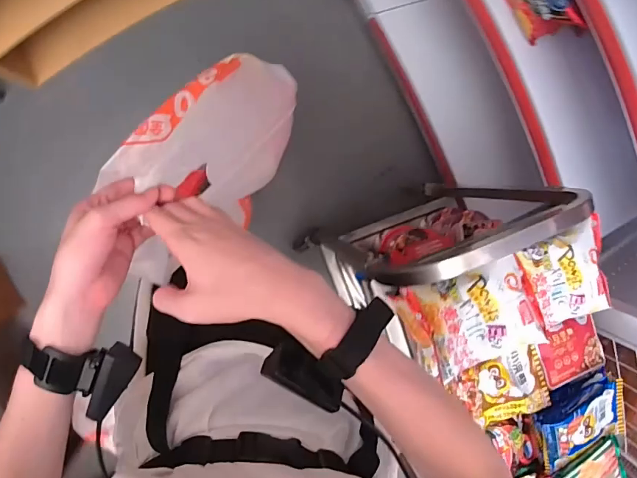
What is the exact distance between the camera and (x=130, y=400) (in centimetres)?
43.1

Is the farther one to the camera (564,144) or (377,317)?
(564,144)

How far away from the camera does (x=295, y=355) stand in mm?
347

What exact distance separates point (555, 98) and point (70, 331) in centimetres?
96.3

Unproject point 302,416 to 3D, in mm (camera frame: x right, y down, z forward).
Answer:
(-14, 166, 403)

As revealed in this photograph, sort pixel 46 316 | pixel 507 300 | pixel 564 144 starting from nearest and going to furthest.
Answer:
pixel 46 316 → pixel 507 300 → pixel 564 144

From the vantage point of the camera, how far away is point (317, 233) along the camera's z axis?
126.9cm

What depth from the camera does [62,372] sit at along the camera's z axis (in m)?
0.313

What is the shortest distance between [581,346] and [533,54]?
58.4 centimetres

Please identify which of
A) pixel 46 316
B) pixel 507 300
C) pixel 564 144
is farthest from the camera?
pixel 564 144

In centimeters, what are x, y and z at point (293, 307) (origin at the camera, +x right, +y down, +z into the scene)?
(-1.8, 4.9, 32.2)

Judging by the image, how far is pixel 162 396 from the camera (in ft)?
1.318

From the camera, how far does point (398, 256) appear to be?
3.206 ft

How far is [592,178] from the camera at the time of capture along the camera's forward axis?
900mm

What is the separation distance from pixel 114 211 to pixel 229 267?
0.359ft

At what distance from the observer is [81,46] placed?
1.333 m

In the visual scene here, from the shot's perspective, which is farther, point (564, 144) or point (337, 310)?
point (564, 144)

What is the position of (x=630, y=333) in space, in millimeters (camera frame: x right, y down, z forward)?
(531, 128, 621)

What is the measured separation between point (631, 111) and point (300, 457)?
66.1 cm

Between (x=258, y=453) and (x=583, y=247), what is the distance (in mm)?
536

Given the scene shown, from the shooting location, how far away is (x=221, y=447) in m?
0.362

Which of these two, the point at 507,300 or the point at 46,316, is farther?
the point at 507,300

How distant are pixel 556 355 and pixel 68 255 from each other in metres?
0.701
